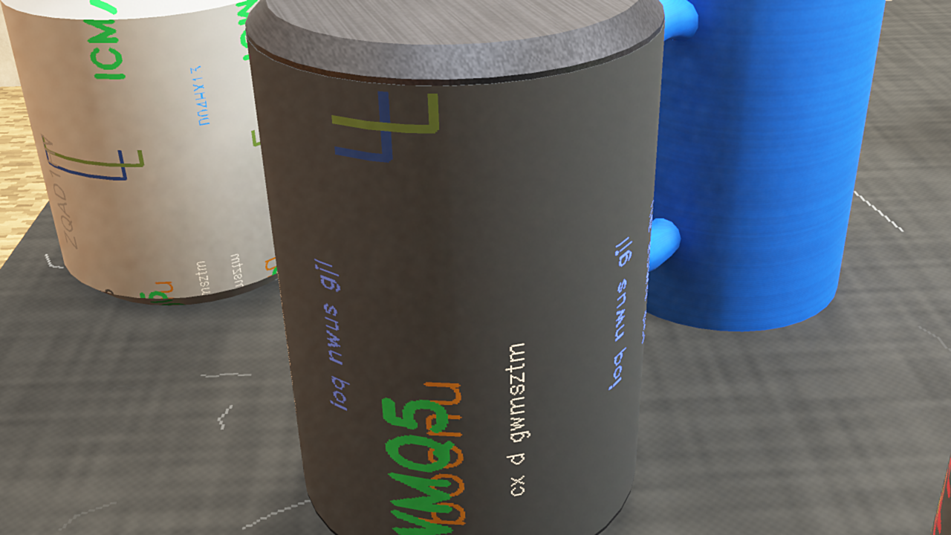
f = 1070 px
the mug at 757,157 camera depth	26.4 cm
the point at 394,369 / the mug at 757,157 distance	12.3 cm
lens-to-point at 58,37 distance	26.6 cm
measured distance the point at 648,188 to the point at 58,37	16.0 cm
